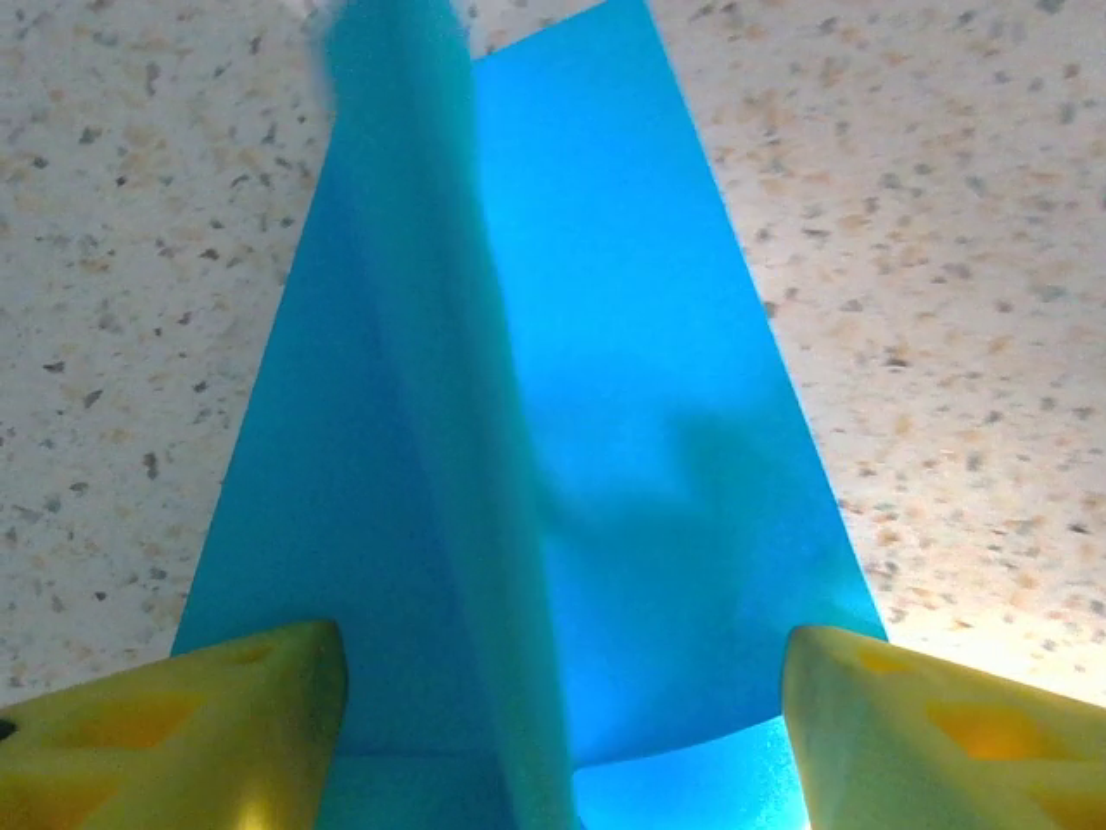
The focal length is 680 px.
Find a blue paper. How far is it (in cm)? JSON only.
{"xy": [685, 540], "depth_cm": 11.3}
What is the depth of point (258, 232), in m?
0.109
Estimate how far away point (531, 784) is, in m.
0.113
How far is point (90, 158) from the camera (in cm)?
10.7
